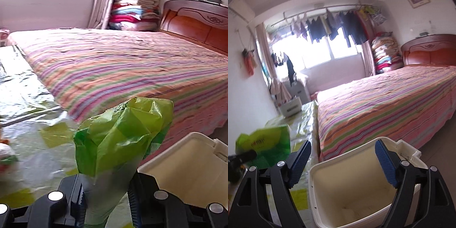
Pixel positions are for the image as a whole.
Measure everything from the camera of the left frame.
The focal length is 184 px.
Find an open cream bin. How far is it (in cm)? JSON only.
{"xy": [204, 168], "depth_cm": 35.5}
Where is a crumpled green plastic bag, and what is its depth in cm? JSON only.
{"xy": [122, 138], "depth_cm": 8.1}
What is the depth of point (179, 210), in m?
0.06
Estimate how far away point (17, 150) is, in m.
0.27
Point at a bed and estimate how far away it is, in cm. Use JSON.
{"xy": [137, 70], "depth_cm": 64.0}
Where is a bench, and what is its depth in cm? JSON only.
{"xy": [36, 120], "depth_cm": 34.3}
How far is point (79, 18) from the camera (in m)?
2.71
